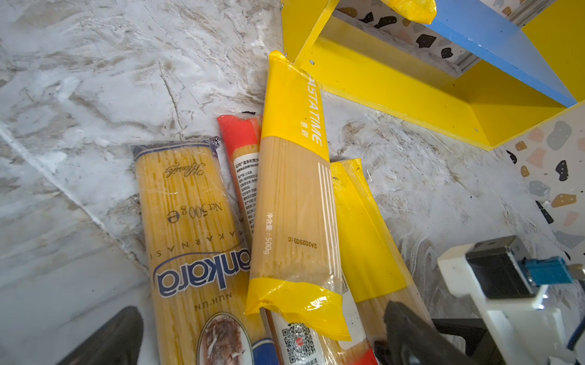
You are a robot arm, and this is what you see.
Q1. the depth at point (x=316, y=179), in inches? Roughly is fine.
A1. It's roughly 10 inches from the lens.

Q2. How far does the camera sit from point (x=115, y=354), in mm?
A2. The depth is 72 millimeters.

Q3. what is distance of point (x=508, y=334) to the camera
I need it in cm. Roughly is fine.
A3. Approximately 19 centimeters.

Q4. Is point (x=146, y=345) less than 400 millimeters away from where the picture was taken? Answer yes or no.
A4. Yes.

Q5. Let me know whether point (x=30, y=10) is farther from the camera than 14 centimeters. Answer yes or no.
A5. Yes.

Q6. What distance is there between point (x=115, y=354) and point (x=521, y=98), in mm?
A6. About 738 millimeters.

